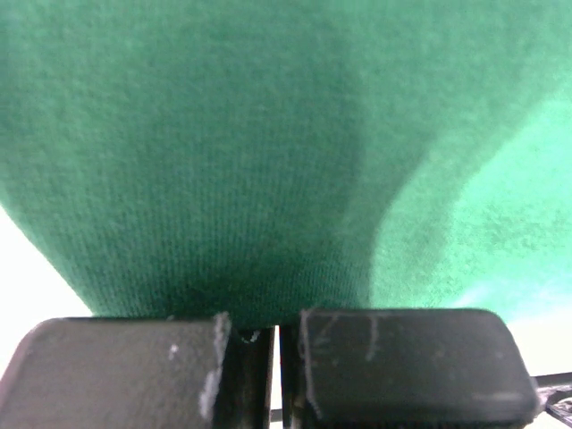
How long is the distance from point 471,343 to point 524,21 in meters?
0.083

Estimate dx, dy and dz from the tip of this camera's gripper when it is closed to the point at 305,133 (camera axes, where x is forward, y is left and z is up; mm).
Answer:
(-76, -7, 36)

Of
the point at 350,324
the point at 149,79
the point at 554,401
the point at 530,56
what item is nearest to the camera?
the point at 350,324

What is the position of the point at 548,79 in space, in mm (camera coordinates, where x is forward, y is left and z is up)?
(87, -65, 34)

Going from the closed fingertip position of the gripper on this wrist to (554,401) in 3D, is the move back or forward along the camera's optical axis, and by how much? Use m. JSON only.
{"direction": "forward", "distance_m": 0.236}

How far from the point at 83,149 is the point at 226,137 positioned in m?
0.027

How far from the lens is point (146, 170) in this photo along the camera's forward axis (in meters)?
0.069

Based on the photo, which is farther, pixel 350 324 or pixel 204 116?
pixel 204 116

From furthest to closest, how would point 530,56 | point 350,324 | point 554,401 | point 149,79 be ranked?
point 554,401
point 530,56
point 149,79
point 350,324

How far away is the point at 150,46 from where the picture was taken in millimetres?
62

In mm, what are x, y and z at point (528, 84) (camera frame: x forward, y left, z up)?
(87, -61, 33)

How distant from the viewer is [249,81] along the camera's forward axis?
0.219 feet

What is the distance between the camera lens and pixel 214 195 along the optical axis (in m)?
0.075

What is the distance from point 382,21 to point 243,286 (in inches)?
2.66

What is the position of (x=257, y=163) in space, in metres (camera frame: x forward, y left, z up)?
(0.074, 0.006, 0.011)

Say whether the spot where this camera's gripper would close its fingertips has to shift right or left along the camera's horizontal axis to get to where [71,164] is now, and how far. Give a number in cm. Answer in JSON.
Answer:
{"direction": "left", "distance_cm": 3.7}

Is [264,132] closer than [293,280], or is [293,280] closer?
[264,132]

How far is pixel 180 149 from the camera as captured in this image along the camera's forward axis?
0.225ft

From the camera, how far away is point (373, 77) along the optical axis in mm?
74

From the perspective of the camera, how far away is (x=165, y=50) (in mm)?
62

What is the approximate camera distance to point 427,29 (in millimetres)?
76

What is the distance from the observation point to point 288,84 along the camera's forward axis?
69 mm

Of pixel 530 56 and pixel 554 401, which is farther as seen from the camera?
pixel 554 401

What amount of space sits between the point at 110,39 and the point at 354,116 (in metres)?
0.048

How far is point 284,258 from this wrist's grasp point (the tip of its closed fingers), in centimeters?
6.0

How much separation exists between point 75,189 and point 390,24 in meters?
0.072
